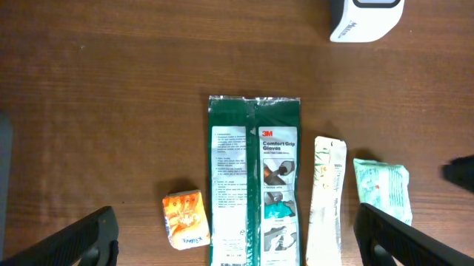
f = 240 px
Prompt: The small orange packet seen at (x=187, y=224), left or right of the fingertips, and how much? Use a full sentence.
Response: The horizontal offset in the image from the tool tip to the small orange packet seen at (x=187, y=224) is 7 centimetres left.

Prompt: Should you shift left or right to be lined up with the dark green packet seen at (x=254, y=124)? Use a full sentence.
Response: Relative to the gripper, the dark green packet seen at (x=254, y=124) is on the right.

Prompt: How far does the hand need to go straight ahead to be even with the small orange packet seen at (x=187, y=224)? Use a full sentence.
Response: Along the tool axis, the small orange packet seen at (x=187, y=224) sits beyond the tool tip by 17 centimetres.

